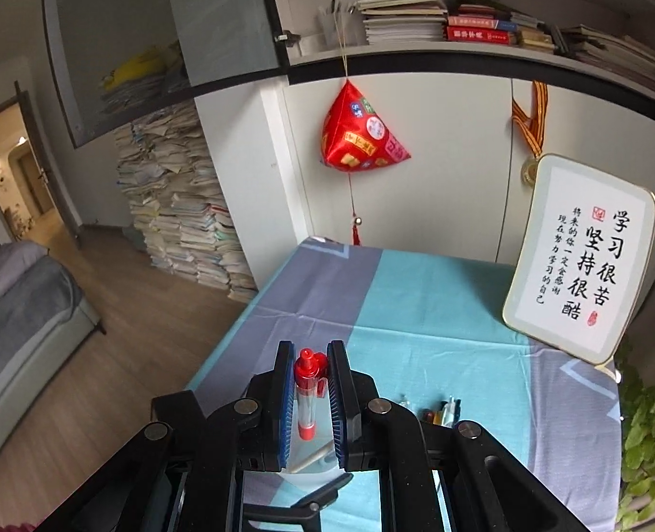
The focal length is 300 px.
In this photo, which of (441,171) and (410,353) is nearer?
(410,353)

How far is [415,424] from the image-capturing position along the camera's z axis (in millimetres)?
72

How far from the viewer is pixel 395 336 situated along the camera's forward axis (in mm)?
384

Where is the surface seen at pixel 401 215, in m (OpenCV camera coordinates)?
(0.183, -0.124, 0.712)

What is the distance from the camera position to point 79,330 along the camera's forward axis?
104.9 cm

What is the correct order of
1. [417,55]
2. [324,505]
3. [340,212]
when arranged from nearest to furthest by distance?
[324,505] < [417,55] < [340,212]

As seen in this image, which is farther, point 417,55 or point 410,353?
point 417,55

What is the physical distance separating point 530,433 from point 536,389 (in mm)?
61

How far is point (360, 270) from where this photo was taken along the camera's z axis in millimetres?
509

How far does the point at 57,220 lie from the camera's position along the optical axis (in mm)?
2778

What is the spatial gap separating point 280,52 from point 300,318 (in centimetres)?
60.9

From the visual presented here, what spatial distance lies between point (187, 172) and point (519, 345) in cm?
115.1

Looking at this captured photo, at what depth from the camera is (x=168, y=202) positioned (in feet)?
3.88

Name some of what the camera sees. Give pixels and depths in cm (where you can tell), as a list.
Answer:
- framed calligraphy board (577, 257)
- red pyramid ornament (361, 133): 51.9 cm

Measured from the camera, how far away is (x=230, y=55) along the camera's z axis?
474mm

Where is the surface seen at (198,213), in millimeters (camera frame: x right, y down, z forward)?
(-517, -216, 1097)

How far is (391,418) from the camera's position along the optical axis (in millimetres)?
74

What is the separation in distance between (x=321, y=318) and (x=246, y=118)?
0.53m
